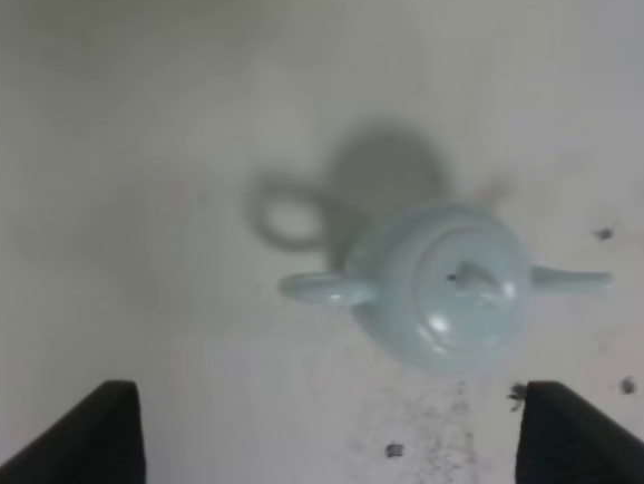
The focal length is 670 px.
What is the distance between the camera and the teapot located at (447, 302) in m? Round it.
0.25 m

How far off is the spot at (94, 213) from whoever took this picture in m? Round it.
0.28 m

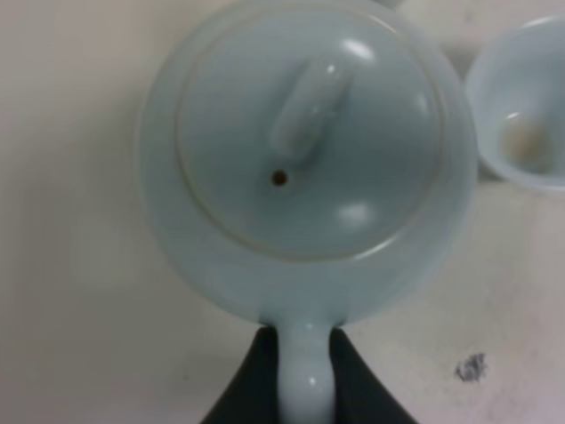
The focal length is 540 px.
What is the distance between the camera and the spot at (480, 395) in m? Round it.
0.20 m

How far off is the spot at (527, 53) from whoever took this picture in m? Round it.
0.18 m

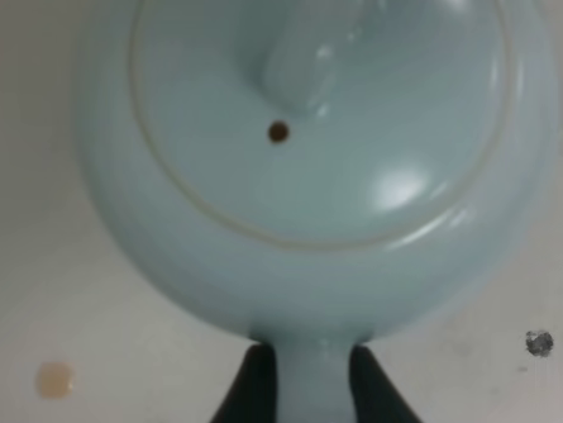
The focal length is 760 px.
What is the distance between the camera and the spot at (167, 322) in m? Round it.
0.27 m

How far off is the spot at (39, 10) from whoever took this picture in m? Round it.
0.28 m

